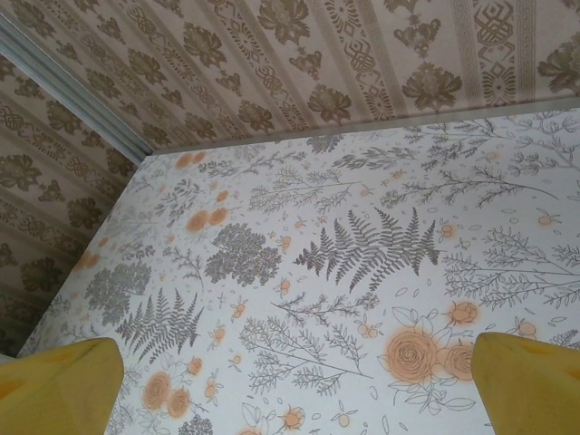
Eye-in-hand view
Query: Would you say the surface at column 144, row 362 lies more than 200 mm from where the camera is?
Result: yes
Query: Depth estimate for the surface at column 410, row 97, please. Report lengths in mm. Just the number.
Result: 449
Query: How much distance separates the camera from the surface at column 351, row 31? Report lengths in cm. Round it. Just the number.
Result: 40
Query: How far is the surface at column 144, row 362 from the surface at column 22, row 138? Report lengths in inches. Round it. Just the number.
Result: 19
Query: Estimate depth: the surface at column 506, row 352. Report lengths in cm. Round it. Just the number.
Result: 8
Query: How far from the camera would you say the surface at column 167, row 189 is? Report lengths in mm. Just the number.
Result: 642
